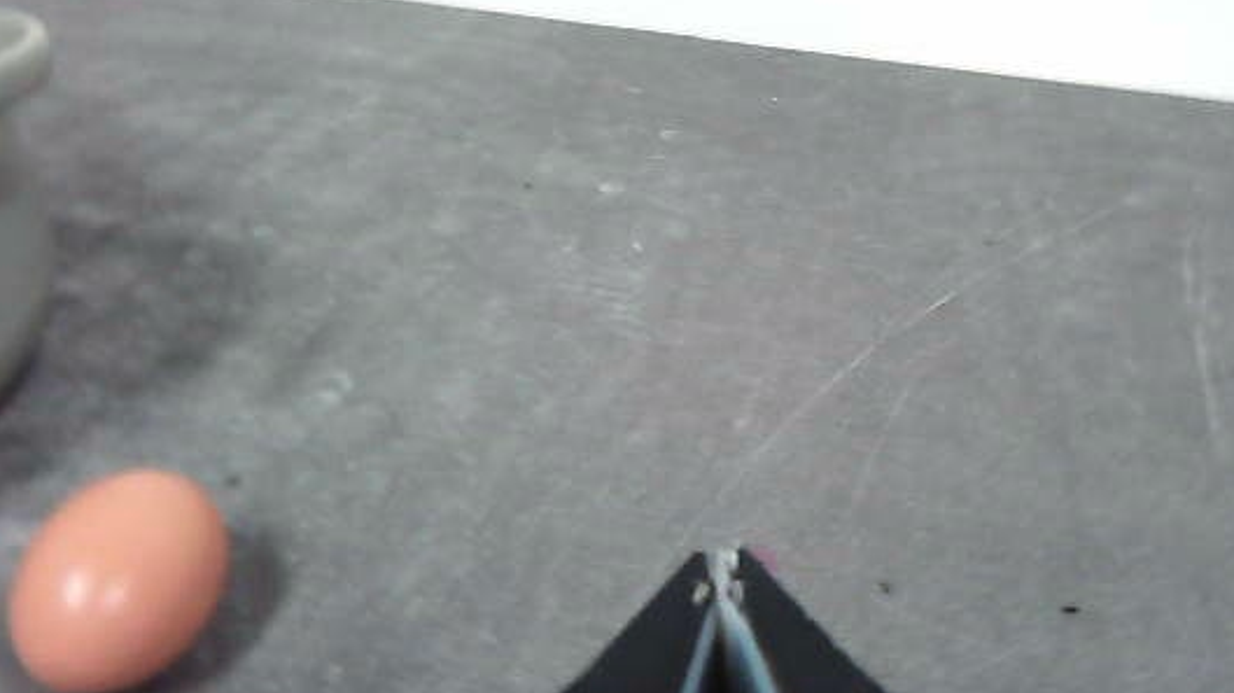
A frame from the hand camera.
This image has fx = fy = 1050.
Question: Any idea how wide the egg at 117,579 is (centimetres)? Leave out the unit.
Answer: 5

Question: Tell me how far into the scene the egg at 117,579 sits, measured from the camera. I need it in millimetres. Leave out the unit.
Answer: 238

